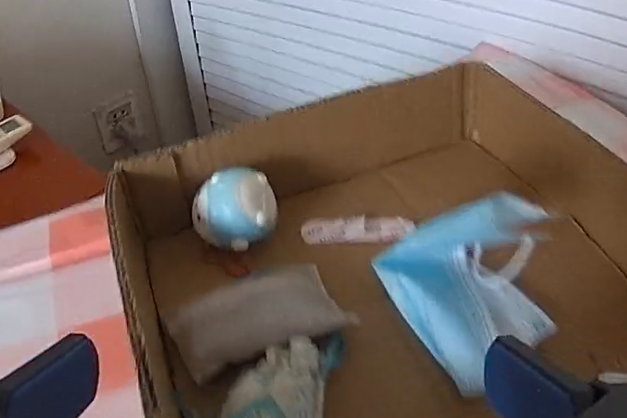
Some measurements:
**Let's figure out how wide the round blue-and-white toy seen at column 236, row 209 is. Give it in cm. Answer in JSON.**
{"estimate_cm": 4.8}

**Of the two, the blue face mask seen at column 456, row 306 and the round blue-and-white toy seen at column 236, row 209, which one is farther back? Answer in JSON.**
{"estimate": "round blue-and-white toy"}

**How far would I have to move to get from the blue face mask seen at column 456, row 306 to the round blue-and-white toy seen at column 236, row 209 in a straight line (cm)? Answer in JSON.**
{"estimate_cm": 12.9}

